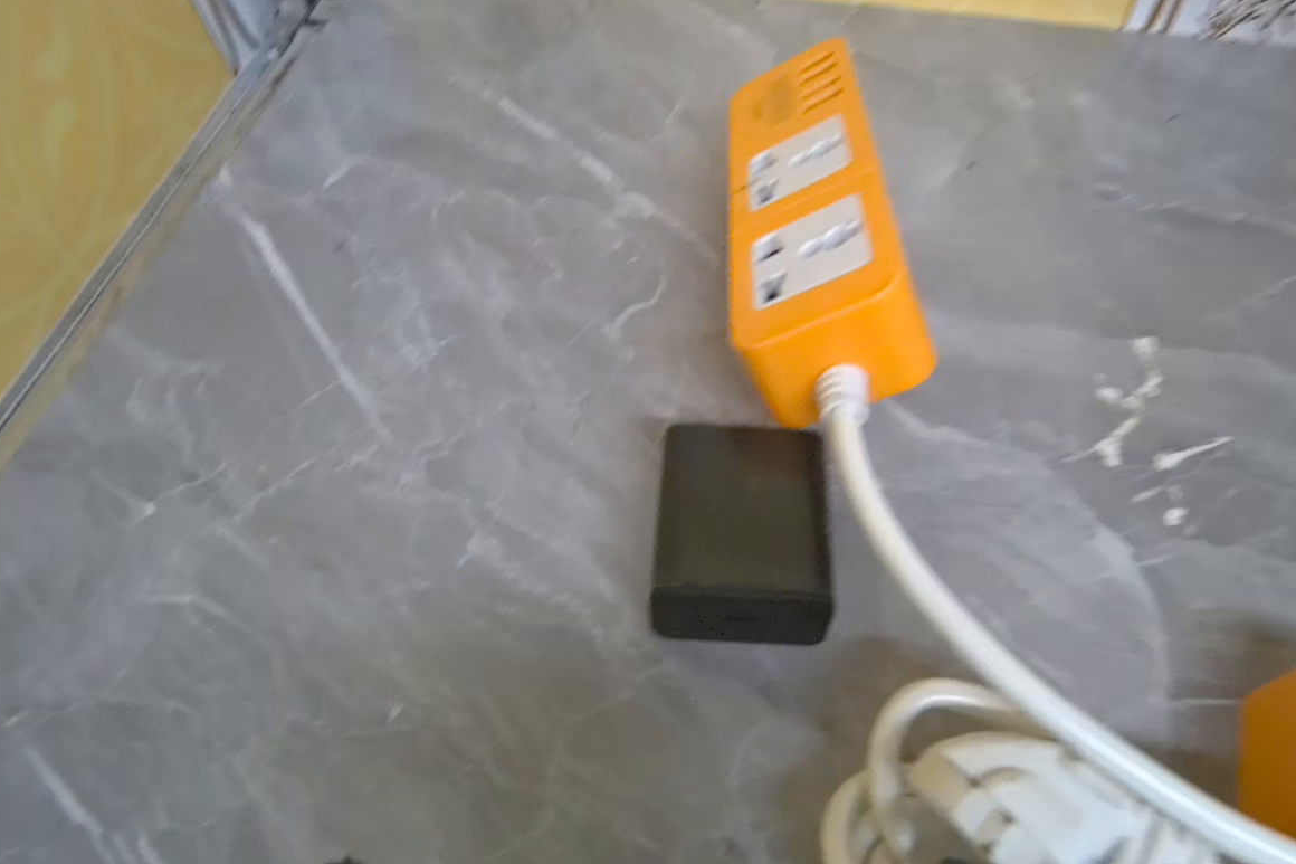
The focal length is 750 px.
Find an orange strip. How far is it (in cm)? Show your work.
Position in the image: (839, 345)
Opposite edges: (730, 259), (893, 212)
Span in pixels = √((893 - 730)² + (259 - 212)²) = 170 px
Actual span ≈ 4.9 cm
Distance = focal length × actual span / span in pixels = 750 × 4.9 / 170 = 21.6 cm
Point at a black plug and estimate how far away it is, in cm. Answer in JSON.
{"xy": [739, 533], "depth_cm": 19.4}
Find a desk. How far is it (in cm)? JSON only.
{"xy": [322, 533], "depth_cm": 22.2}
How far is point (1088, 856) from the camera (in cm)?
14.7
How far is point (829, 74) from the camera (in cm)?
26.6
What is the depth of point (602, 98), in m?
0.342
